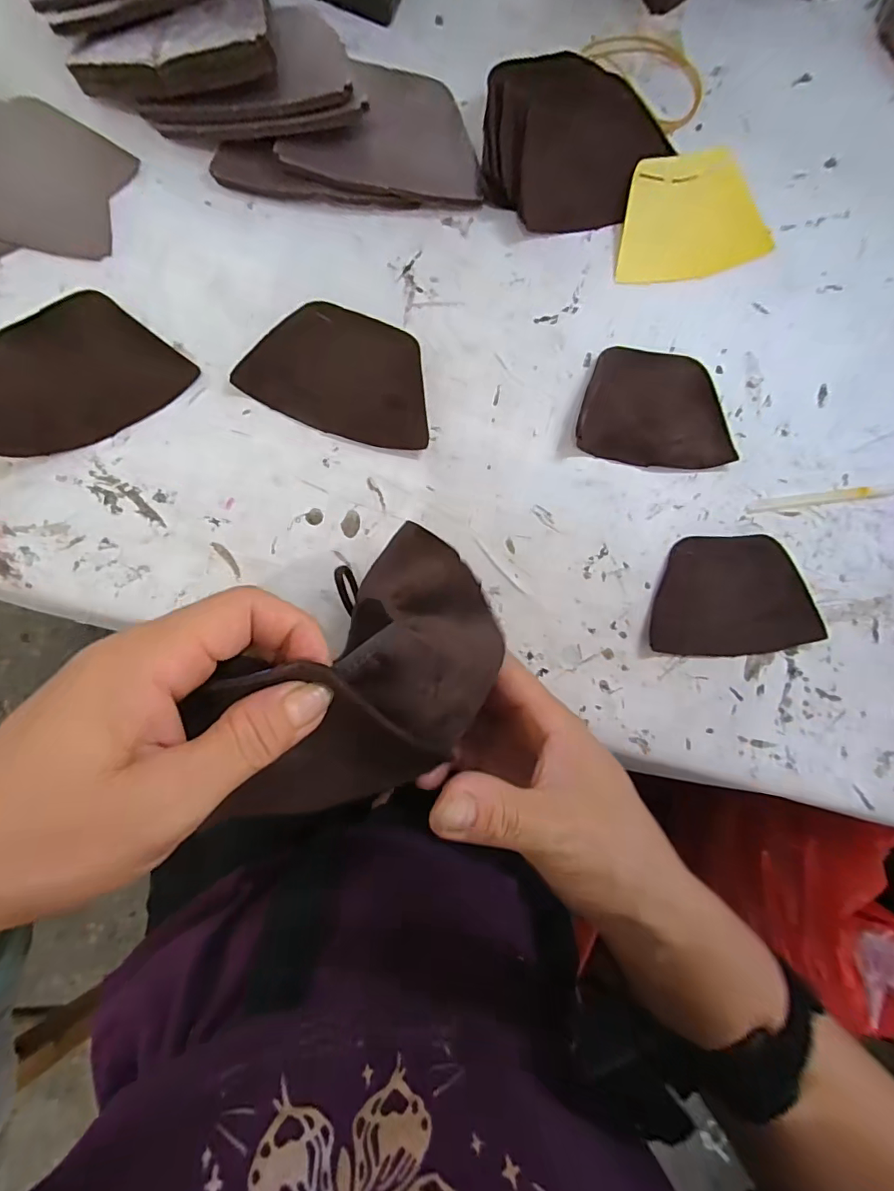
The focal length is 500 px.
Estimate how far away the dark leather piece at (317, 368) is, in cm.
29.2
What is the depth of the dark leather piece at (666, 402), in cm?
31.1
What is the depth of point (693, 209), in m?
0.325
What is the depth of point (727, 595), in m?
0.304
